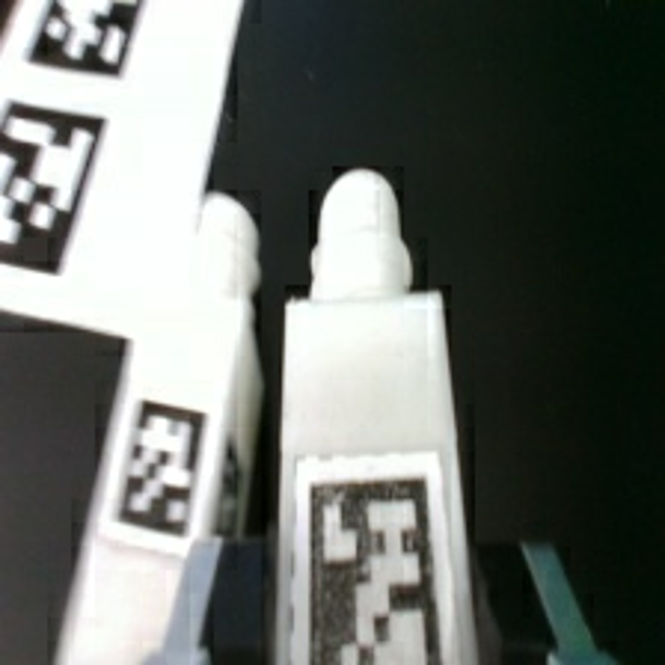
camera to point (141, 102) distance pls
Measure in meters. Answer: 0.199 m
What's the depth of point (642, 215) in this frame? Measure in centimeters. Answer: 17.9 cm
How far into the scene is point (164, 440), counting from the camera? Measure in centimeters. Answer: 12.1 cm
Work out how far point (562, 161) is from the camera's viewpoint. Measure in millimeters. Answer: 187 mm
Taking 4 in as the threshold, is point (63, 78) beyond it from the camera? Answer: yes
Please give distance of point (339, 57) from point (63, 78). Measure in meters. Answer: 0.121 m
